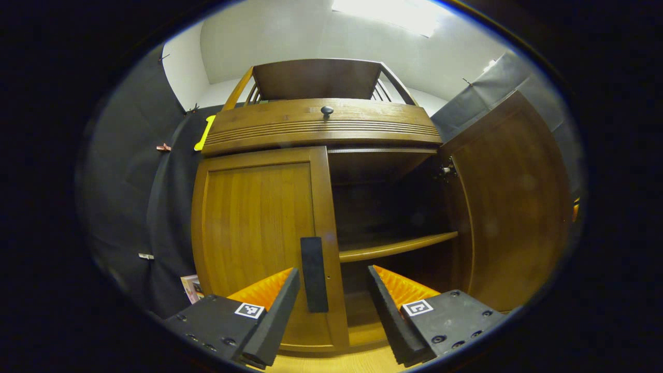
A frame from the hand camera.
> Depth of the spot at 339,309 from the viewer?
21.0 cm
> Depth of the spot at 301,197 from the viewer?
27.5 cm
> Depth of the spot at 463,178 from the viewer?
26.5 cm
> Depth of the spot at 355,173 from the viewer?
49.3 cm
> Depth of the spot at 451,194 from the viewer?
30.7 cm
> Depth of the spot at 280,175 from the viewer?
28.4 cm
